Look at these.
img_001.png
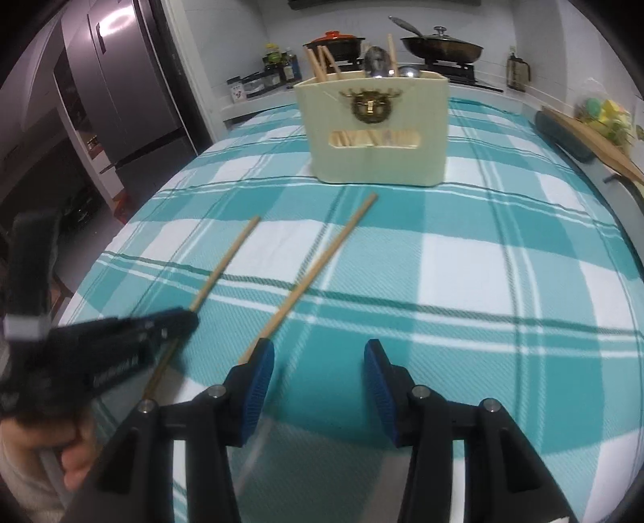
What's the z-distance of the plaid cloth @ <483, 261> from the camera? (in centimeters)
17.0 centimeters
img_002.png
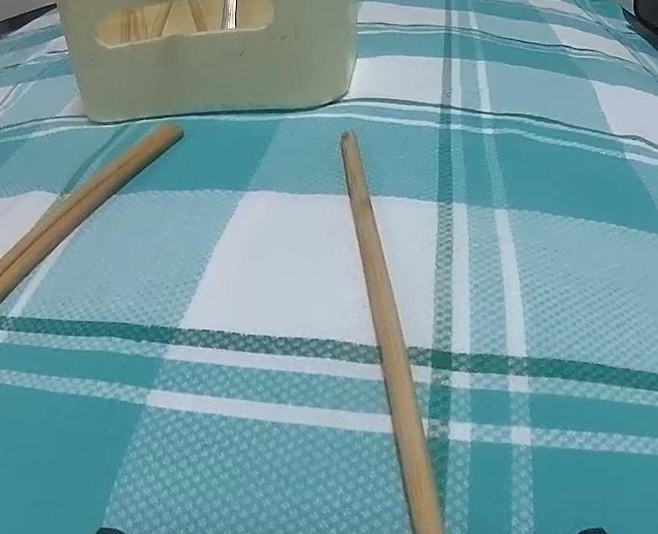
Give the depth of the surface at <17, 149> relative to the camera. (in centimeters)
27.4 centimeters
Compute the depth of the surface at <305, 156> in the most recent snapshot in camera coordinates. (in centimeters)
22.9 centimeters
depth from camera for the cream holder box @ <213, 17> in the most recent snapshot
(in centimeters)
23.5 centimeters
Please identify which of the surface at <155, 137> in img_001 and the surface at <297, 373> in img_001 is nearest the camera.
the surface at <297, 373> in img_001
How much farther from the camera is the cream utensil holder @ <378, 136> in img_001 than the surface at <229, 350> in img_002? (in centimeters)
7.1 centimeters
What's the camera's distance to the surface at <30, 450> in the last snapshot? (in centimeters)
12.2 centimeters
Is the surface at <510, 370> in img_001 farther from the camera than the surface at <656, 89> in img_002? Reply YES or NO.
NO
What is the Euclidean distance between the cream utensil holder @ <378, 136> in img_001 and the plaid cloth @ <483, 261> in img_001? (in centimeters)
15.7 centimeters
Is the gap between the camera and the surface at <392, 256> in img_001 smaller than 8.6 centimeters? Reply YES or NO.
NO
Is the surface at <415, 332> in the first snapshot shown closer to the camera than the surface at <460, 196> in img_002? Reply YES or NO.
YES
